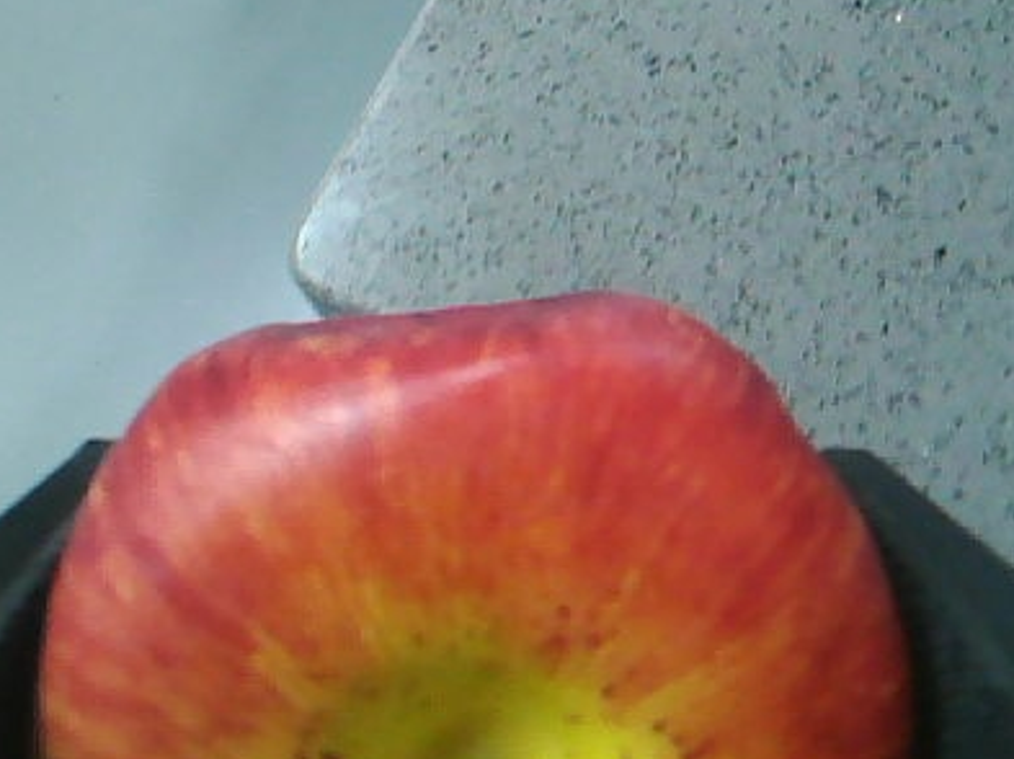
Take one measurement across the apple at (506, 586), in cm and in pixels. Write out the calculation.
Real size ~ 5.9 cm
Opposite edges: (55, 586), (886, 586)
Apparent size = 886 - 55 = 831 px
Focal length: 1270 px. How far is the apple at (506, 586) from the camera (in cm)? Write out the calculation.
Distance from the camera = focal length * real size / apparent size = 1270 * 5.9 / 831 = 9.0 cm
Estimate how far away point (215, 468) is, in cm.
8.8
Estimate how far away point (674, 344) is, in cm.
9.6
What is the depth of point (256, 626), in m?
0.085
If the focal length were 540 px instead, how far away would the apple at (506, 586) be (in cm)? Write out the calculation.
Distance from the camera = focal length * real size / apparent size = 540 * 5.9 / 831 = 3.8 cm
